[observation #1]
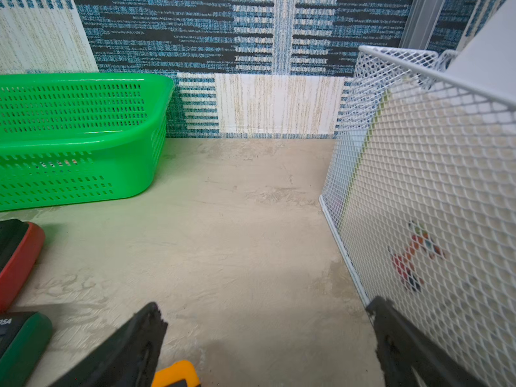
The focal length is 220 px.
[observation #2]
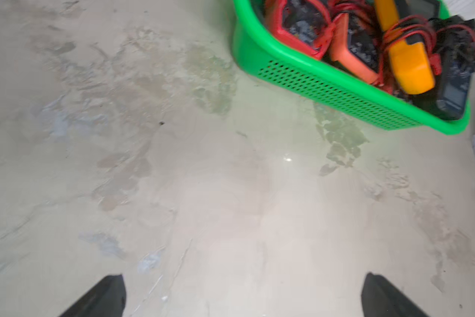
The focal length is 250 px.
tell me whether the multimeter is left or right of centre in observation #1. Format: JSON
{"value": "left"}
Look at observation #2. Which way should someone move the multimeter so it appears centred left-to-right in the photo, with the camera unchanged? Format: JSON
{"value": "left"}
